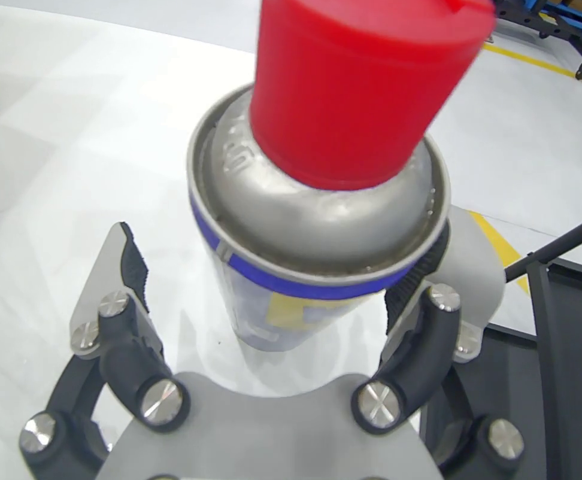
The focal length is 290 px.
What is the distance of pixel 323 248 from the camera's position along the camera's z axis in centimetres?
5.9

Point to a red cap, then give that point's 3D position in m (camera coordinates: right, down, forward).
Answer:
(364, 63), at (0.009, -0.022, 0.033)

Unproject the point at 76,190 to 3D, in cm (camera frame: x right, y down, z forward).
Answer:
(-18.4, -4.2, 23.0)

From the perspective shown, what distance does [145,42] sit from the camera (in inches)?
12.42

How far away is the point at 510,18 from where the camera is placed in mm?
1721

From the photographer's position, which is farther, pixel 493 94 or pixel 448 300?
pixel 493 94

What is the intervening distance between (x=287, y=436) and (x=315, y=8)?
7.0 cm

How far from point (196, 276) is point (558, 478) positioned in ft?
1.656

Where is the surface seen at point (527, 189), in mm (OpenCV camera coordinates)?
(978, -205, 1147)

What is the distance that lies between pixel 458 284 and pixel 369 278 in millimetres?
33

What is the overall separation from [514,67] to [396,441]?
2317 mm

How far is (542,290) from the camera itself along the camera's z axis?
44.5 centimetres

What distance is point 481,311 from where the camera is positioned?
78mm

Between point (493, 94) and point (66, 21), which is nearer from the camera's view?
point (66, 21)

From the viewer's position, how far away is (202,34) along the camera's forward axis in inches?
54.89

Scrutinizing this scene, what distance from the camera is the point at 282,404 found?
0.202 ft

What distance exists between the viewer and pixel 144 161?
0.248 m

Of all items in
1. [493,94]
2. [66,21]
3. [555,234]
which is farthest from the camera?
[493,94]
